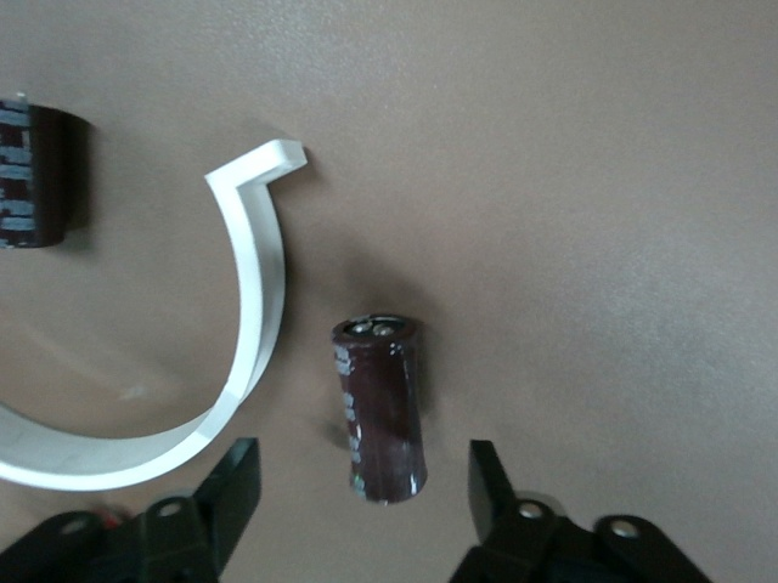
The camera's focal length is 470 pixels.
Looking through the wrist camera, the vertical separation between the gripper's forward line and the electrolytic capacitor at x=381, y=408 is 2.7 cm up.
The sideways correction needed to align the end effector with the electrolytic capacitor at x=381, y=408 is 0.7 cm right.
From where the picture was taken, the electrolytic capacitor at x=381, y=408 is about 15.2 cm away.
